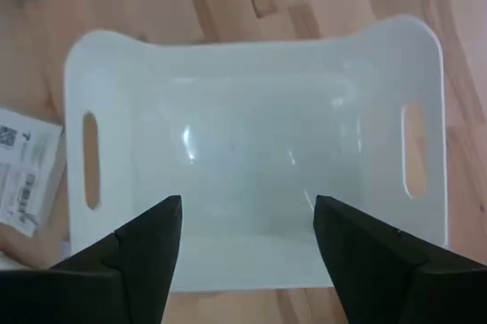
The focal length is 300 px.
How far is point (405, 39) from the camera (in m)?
0.153
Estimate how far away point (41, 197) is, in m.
0.222
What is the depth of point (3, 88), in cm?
23.5
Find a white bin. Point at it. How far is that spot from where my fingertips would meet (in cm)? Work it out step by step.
Where the fingertips would meet: pixel (255, 212), depth ≈ 10.9 cm
White bin: pixel (253, 135), depth ≈ 23.1 cm
Ahead = object depth - fingertip depth = 23.1 - 10.9 = 12.2 cm
Right of the fingertips ≈ 1.1 cm
Down from the fingertips ≈ -4.0 cm
Distance = √(ahead² + right² + down²) = √(12.2² + 1.1² + (-4.0)²) = 12.9 cm
